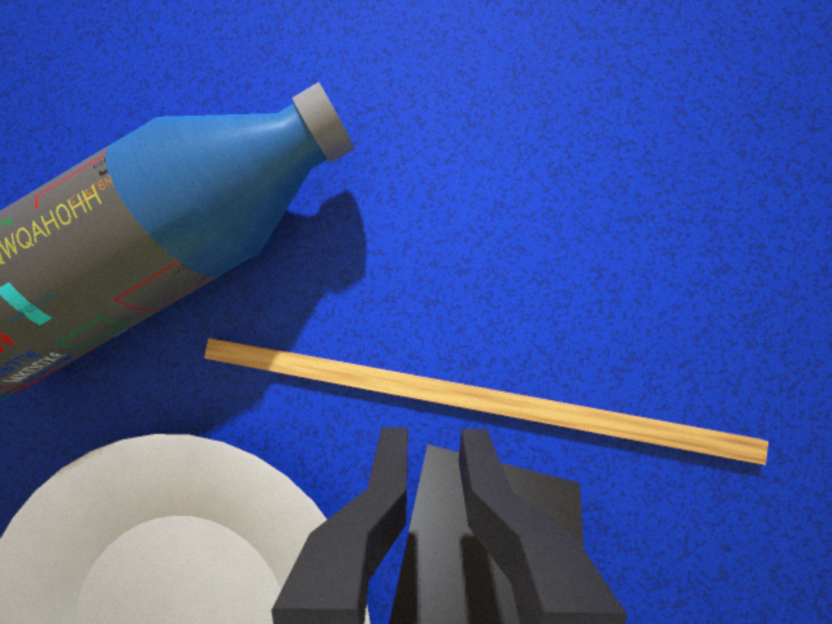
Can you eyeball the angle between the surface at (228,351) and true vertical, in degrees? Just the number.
90

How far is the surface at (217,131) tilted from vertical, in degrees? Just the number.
62

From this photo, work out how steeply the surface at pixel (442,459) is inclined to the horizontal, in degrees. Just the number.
41

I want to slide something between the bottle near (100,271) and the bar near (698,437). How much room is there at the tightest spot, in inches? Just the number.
0.9

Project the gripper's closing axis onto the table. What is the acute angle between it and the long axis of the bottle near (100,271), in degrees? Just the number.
30

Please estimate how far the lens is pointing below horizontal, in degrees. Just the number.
84

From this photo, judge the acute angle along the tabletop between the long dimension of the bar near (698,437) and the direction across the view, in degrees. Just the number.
10

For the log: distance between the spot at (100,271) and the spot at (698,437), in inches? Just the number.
10.3

